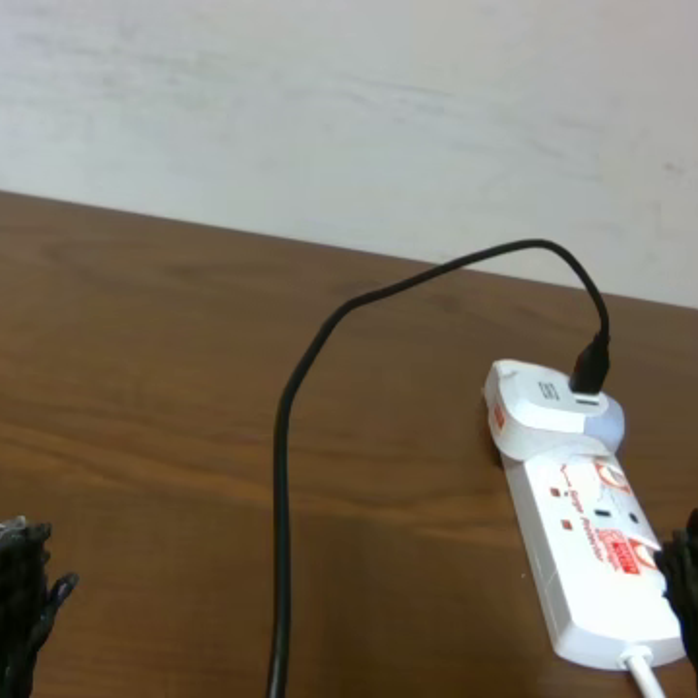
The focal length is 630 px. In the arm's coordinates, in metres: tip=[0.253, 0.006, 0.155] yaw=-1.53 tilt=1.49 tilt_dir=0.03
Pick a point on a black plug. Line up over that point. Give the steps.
Black plug: at (590, 371)
Spot straight below the gripper: below the image
Gap right in the image: about 0.146 m
Gap up in the image: about 0.227 m
Image right, in the arm's axes = (cos(yaw), sin(yaw)) = (cos(-1.53), sin(-1.53)) = (0.041, -0.999)
Image up, in the arm's axes = (-sin(yaw), cos(yaw)) = (0.999, 0.041)
Move = gap right * image right + gap up * image up = 0.146 * (0.041, -0.999) + 0.227 * (0.999, 0.041) = (0.233, -0.137) m
Target = tip + move = (0.253, 0.006) + (0.233, -0.137) = (0.486, -0.131) m
Distance to move = sqrt(0.233^2 + (-0.137)^2) = 0.270 m
Already lined up (within 0.02 m)? 0.270 >= 0.02, so no
